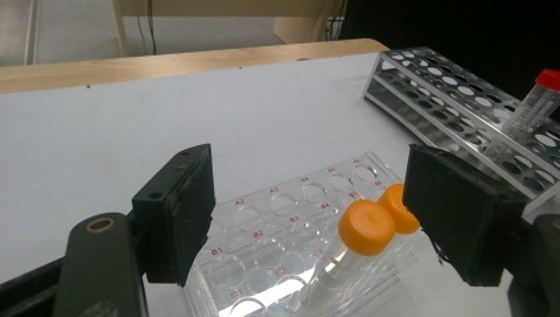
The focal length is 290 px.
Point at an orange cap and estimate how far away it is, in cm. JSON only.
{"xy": [366, 223], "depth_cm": 11.3}
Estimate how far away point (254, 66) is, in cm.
44.3
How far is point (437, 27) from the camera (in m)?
1.07
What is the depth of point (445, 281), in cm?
23.6
